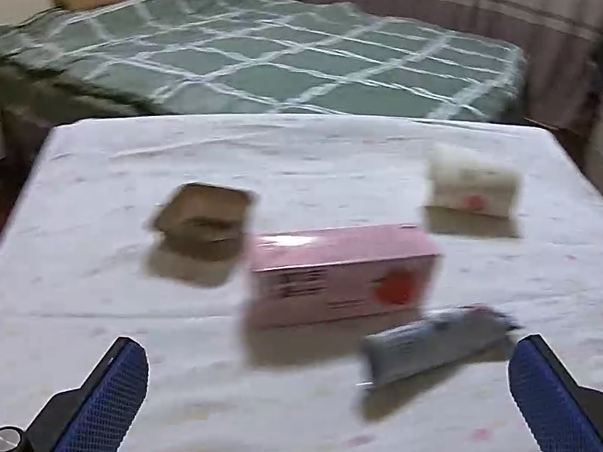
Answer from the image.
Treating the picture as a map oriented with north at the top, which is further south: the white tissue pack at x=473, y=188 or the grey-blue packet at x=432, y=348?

The grey-blue packet

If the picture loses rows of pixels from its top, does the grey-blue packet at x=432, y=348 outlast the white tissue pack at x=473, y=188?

Yes

